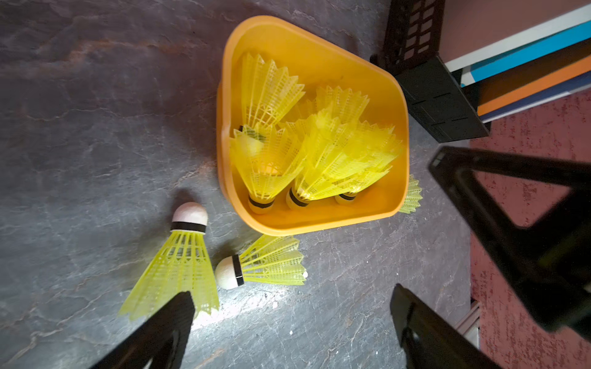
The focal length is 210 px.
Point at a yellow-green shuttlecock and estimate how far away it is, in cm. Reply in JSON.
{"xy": [271, 91], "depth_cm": 17.8}
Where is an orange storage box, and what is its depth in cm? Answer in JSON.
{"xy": [325, 65], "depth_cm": 21.9}
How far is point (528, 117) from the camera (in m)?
0.548
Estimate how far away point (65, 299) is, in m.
0.144
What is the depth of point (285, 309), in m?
0.246
